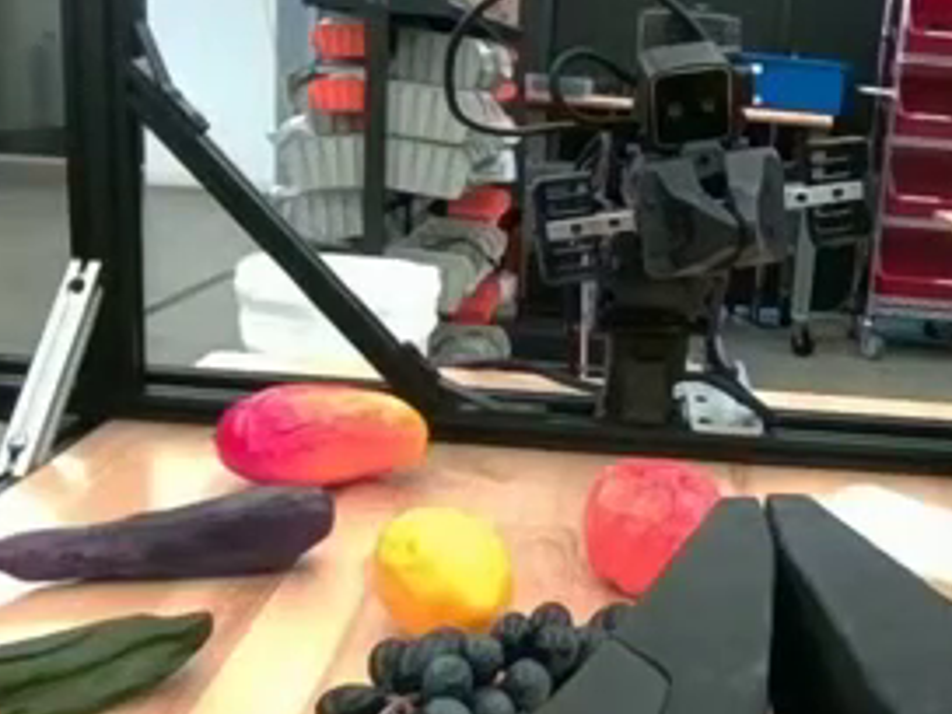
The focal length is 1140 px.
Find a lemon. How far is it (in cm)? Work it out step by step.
Pixel: (439, 561)
Edges: (376, 572), (509, 572)
Apparent size = 509 - 376 = 133 px
Real size: about 5.7 cm
Depth = focal length * real size / apparent size = 1140 * 5.7 / 133 = 48.9 cm
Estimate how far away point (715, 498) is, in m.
0.566
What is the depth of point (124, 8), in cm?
69.2
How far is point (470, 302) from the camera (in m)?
3.093
